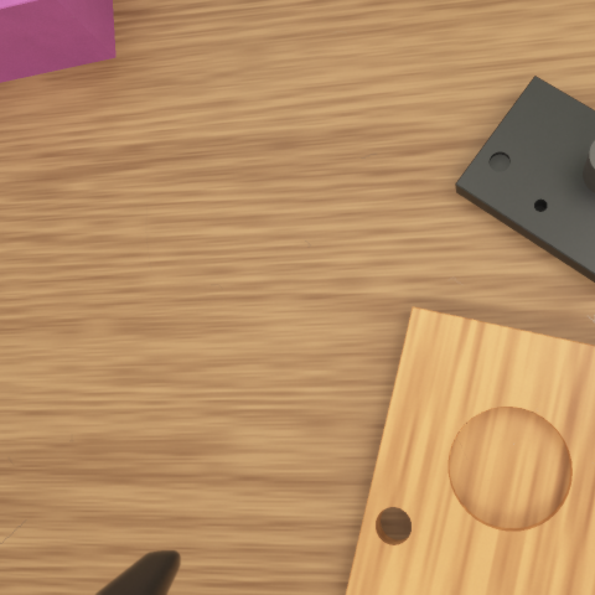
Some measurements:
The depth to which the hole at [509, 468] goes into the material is 0.009 meters.
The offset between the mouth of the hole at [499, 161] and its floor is 0.003 meters.
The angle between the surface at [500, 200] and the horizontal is 0°.
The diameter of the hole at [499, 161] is 0.009 meters.
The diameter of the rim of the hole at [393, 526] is 0.015 meters.
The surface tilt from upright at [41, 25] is 0°.
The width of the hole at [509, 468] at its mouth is 0.049 meters.
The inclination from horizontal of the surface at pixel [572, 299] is 0°.
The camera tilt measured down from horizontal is 72°.
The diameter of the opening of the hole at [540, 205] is 0.006 meters.
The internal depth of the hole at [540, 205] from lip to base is 0.009 meters.
